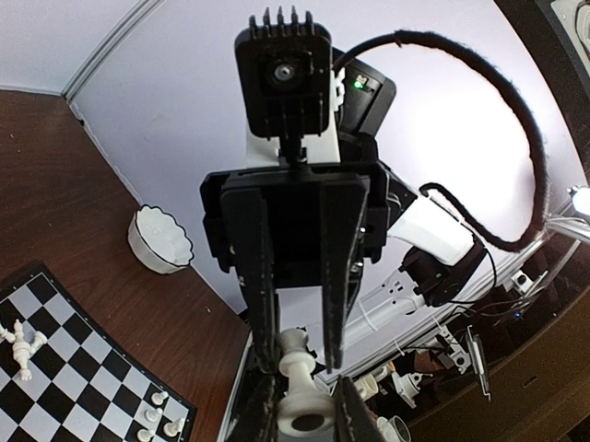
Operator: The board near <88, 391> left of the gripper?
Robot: yep
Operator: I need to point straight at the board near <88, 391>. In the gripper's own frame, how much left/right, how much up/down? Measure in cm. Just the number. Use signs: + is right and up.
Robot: -22.9, -17.0
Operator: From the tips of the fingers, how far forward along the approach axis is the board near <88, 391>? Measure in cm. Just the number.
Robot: 8.6
